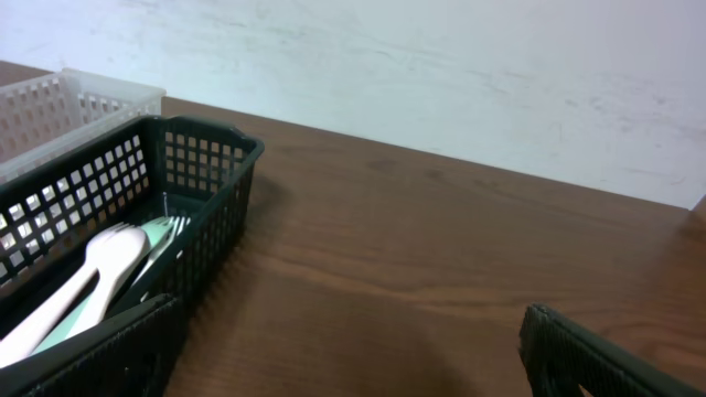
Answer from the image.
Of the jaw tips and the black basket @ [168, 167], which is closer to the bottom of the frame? the jaw tips
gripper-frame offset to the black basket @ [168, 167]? 18.8 cm left; 5.3 cm down; 27.2 cm forward
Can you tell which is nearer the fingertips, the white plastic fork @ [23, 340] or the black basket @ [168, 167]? the white plastic fork
